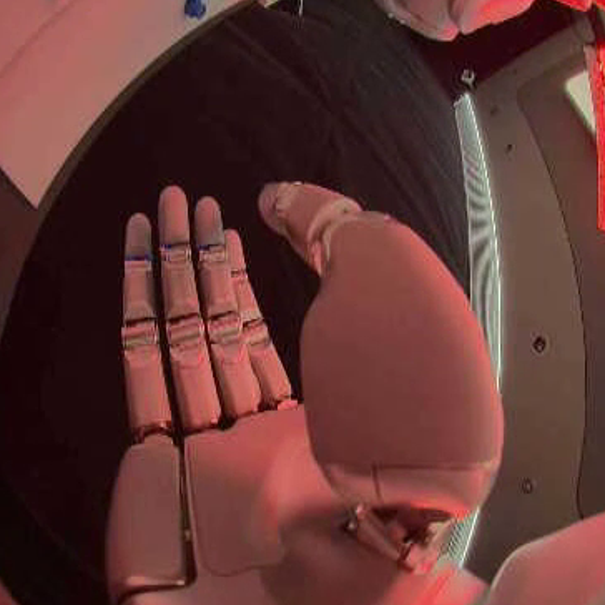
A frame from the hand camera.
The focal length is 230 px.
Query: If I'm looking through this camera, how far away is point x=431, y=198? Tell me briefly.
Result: The camera is 1091 mm from point x=431, y=198.
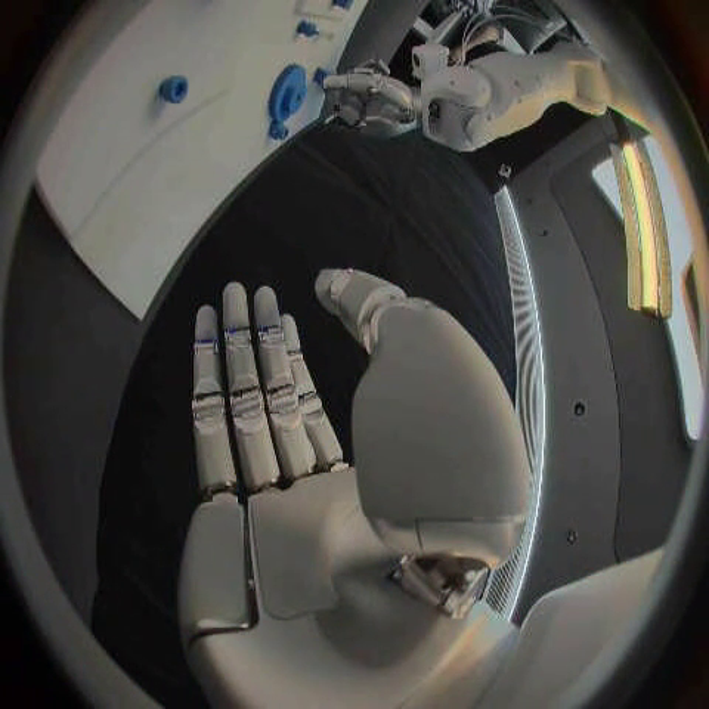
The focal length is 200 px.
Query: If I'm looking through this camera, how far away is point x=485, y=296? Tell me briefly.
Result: The camera is 1095 mm from point x=485, y=296.
